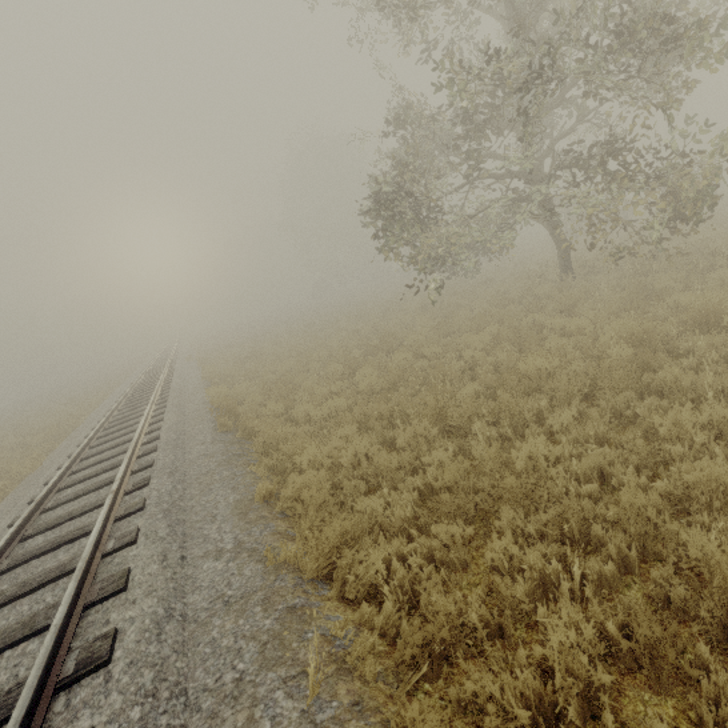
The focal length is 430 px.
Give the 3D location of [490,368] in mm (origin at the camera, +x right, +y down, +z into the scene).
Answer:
(2696, 109, 9017)

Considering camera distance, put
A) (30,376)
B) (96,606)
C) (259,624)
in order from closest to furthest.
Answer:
(259,624) < (96,606) < (30,376)

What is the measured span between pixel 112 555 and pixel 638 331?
8872mm

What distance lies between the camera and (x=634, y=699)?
276 cm

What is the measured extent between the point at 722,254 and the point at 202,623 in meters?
13.1

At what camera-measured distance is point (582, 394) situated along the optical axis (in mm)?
6955

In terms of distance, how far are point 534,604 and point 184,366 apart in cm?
2738

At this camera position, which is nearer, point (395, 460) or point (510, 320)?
point (395, 460)

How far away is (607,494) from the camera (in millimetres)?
4654

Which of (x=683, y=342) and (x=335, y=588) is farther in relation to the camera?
(x=683, y=342)

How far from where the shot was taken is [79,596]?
15.3 feet

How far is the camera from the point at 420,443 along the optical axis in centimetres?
649

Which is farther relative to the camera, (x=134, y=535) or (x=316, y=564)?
(x=134, y=535)

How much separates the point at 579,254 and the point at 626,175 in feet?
36.4

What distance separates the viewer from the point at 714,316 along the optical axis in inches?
291

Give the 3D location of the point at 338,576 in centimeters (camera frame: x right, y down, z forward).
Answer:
(-25, 210, 421)

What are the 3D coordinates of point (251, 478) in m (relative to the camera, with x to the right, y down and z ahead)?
(-1.88, 1.92, 7.20)

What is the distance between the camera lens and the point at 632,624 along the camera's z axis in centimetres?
281

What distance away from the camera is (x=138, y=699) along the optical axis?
324 centimetres

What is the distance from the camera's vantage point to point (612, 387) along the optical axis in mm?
5939

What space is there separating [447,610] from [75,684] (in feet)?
10.2

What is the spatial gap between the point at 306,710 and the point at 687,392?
5.80m

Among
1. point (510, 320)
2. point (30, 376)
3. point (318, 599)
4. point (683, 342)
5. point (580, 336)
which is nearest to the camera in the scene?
point (318, 599)
